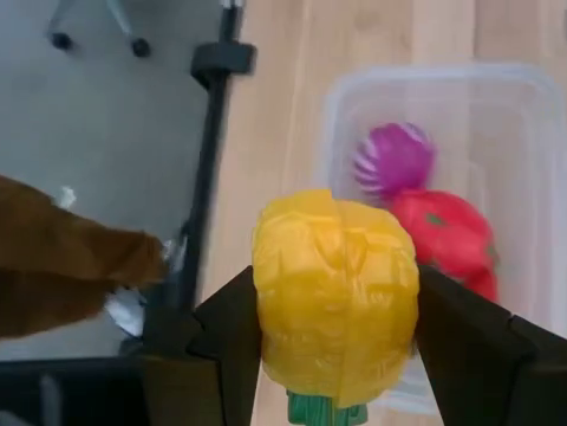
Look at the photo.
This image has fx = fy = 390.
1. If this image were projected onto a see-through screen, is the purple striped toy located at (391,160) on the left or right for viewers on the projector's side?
right
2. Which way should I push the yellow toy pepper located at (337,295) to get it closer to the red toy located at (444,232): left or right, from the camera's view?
right
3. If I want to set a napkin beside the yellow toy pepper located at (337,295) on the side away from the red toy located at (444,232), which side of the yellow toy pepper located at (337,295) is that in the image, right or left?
left
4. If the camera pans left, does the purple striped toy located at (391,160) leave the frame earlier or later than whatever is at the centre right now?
earlier
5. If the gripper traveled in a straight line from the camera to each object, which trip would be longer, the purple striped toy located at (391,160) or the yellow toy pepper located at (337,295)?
the purple striped toy
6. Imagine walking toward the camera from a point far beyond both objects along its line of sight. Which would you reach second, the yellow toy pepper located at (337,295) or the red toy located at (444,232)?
the yellow toy pepper
